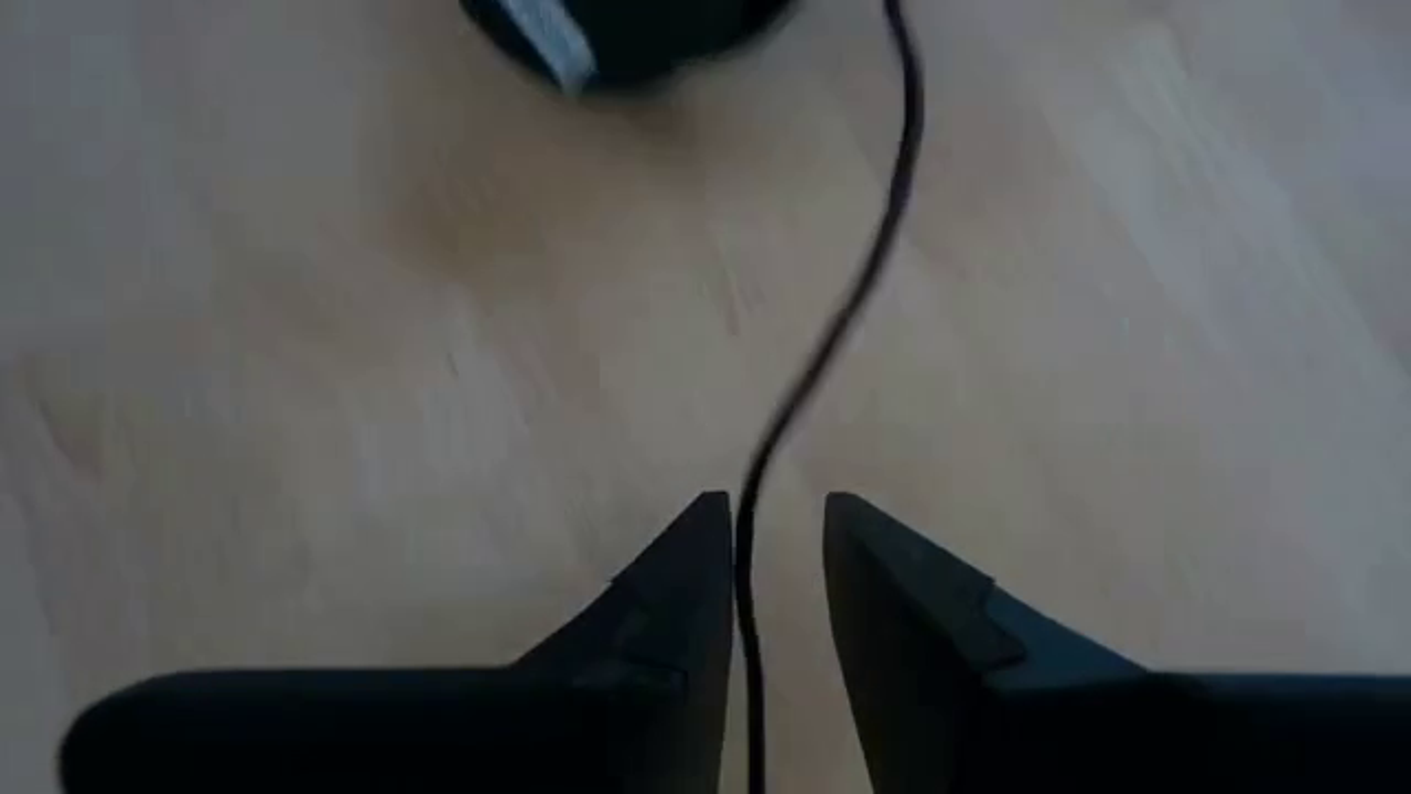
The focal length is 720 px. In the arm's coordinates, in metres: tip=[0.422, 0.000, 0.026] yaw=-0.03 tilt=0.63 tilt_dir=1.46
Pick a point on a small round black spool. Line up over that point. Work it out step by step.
Small round black spool: at (644, 36)
Where the gripper would land: (759, 535)
Error right in the picture ≈ -0.024 m
Error up in the picture ≈ 0.093 m
Picture right, in the arm's axes = (cos(yaw), sin(yaw)) = (cos(-0.03), sin(-0.03)) = (1.000, -0.030)
Picture up, in the arm's axes = (-sin(yaw), cos(yaw)) = (0.030, 1.000)
Move = error right × picture right + error up × picture up = -0.024 × (1.000, -0.030) + 0.093 × (0.030, 1.000) = (-0.021, 0.094) m
Goal = tip + move = (0.422, 0.000) + (-0.021, 0.094) = (0.401, 0.094) m
Distance to move = √((-0.021)² + 0.094²) = 0.096 m
Lined up already (within 0.02 m)? 0.096 ≥ 0.02, so no
